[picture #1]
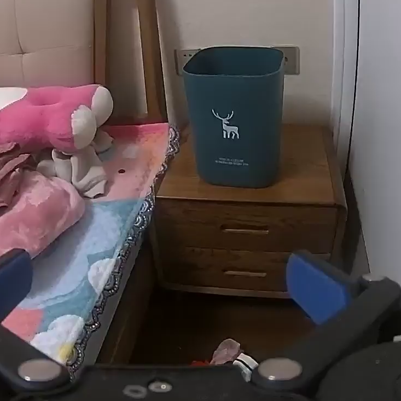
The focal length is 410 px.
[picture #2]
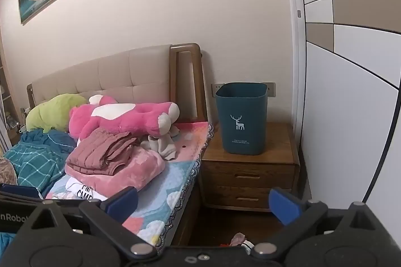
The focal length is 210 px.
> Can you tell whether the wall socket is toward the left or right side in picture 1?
right
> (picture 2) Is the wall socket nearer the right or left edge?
right
